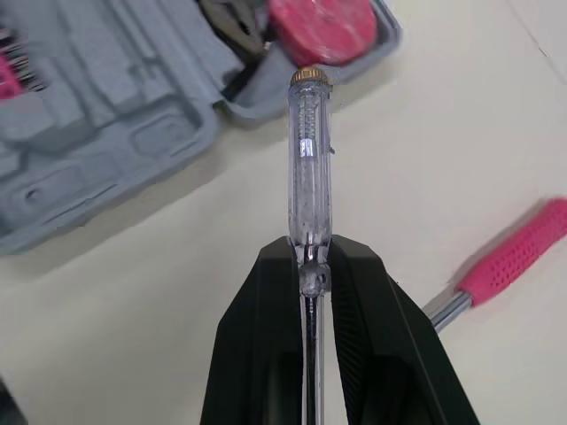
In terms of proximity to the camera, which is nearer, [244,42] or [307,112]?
[307,112]

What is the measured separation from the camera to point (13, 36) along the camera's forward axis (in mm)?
166

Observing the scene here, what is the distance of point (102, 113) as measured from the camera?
16.8 cm

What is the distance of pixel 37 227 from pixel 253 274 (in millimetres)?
120

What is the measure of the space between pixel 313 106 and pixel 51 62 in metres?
0.14

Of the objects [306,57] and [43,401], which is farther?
[306,57]

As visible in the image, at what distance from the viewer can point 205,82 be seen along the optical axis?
17.5 cm

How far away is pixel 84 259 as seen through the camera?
16.0cm

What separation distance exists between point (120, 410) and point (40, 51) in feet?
0.57

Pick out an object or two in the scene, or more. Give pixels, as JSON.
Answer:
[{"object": "clear-handled screwdriver", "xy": [309, 169]}]

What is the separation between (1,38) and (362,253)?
7.70 inches

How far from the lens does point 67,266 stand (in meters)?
0.16

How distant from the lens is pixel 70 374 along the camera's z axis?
0.15m

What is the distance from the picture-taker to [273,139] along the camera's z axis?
0.19 m

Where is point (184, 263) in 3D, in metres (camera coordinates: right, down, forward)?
(-0.050, 0.024, 0.170)

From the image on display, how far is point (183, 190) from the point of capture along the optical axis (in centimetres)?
17.6

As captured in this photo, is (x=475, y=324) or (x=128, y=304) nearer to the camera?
(x=128, y=304)

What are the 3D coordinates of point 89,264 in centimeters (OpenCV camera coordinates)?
(-9.2, 2.4, 16.0)
